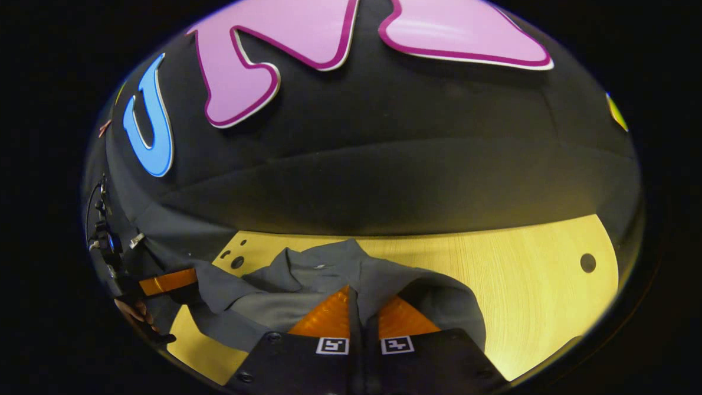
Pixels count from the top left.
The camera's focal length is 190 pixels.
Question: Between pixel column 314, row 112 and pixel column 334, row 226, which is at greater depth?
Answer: Pixel column 334, row 226.

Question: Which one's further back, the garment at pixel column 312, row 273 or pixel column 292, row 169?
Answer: The garment at pixel column 312, row 273.

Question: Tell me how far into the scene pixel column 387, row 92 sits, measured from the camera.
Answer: 0.147m.

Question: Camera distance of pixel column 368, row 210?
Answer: 0.307m.

